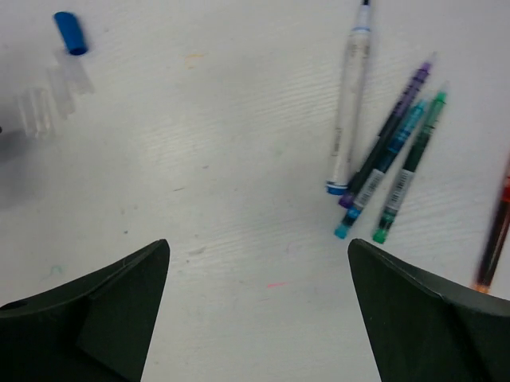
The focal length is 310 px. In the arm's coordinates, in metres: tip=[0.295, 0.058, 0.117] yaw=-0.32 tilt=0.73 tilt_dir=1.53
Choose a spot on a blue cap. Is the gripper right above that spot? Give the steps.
Blue cap: pixel (68, 24)
Going straight down, the gripper lands at: (291, 194)
Gap right in the image ≈ -0.187 m
Gap up in the image ≈ 0.138 m
Image right, in the arm's axes = (cos(yaw), sin(yaw)) = (cos(-0.32), sin(-0.32)) = (0.949, -0.315)
Image up, in the arm's axes = (-sin(yaw), cos(yaw)) = (0.315, 0.949)
Move = gap right × image right + gap up × image up = -0.187 × (0.949, -0.315) + 0.138 × (0.315, 0.949) = (-0.134, 0.190) m
Target = tip + move = (0.295, 0.058) + (-0.134, 0.190) = (0.161, 0.248) m
Length of the move = √((-0.134)² + 0.190²) = 0.232 m
Lined up (within 0.02 m)? 0.232 ≥ 0.02, so no
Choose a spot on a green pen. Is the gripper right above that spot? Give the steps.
Green pen: pixel (404, 178)
Going straight down, the gripper lands at: (291, 194)
Gap right in the image ≈ 0.082 m
Gap up in the image ≈ 0.016 m
Image right, in the arm's axes = (cos(yaw), sin(yaw)) = (cos(-0.32), sin(-0.32)) = (0.949, -0.315)
Image up, in the arm's axes = (-sin(yaw), cos(yaw)) = (0.315, 0.949)
Move = gap right × image right + gap up × image up = 0.082 × (0.949, -0.315) + 0.016 × (0.315, 0.949) = (0.083, -0.011) m
Target = tip + move = (0.295, 0.058) + (0.083, -0.011) = (0.378, 0.047) m
Length of the move = √(0.083² + (-0.011)²) = 0.084 m
Lined up (within 0.02 m)? 0.084 ≥ 0.02, so no
